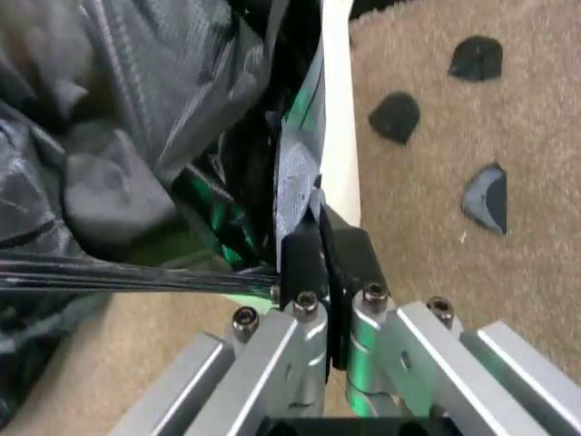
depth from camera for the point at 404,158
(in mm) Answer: 392 millimetres
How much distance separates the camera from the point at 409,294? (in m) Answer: 0.337 metres
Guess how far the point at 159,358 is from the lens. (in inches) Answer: 16.6 inches
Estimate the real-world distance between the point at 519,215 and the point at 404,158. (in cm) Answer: 13.7 centimetres
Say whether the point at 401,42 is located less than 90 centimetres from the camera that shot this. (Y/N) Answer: Y
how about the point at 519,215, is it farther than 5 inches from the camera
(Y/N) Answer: Y
